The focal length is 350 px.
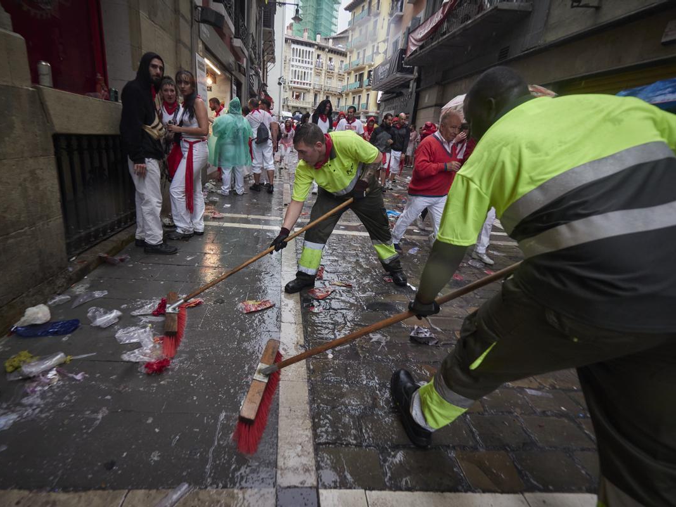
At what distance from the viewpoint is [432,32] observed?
1579 cm

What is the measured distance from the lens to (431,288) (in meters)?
1.68

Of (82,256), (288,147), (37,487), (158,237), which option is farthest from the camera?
(288,147)

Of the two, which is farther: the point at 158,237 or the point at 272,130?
the point at 272,130

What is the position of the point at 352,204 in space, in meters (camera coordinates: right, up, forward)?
(0.16, 0.54, 3.83)

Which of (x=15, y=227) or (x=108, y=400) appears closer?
(x=108, y=400)

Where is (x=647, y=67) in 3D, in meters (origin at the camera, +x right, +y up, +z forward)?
(6.09, 3.66, 7.06)

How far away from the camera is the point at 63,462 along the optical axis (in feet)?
5.46

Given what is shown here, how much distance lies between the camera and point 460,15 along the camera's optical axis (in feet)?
44.7

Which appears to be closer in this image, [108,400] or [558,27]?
[108,400]

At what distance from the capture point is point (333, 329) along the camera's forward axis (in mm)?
3121

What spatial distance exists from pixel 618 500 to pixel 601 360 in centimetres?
54

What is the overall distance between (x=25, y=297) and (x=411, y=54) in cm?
2064

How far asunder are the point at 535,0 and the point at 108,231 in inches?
500

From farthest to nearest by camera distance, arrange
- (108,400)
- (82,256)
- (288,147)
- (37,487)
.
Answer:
(288,147) → (82,256) → (108,400) → (37,487)

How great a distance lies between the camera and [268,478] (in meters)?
1.71

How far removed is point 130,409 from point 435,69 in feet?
66.8

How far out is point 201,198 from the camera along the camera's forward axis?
5178 mm

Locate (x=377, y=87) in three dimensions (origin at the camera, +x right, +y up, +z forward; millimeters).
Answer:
(3210, 13510, 28395)

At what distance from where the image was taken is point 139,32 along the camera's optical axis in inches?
191

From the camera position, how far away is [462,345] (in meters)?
1.68

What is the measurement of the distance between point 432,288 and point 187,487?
1486 millimetres

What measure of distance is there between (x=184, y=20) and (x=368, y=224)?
5952mm
